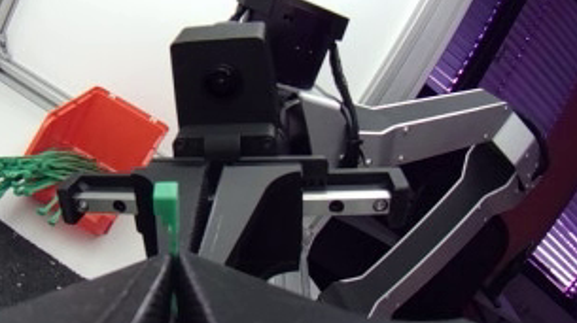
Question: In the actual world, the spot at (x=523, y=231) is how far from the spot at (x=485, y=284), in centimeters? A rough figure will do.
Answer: 38 cm or so.

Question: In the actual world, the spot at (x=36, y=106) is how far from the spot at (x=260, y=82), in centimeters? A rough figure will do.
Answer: 70 cm or so.

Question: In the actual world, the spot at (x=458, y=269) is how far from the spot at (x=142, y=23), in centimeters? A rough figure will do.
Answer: 122 cm or so.

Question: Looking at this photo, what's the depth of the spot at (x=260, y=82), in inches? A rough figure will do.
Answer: It's about 7 in away.

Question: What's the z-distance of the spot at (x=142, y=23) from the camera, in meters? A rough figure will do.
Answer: Maybe 0.72 m.

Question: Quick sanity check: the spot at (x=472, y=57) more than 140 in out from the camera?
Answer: No.

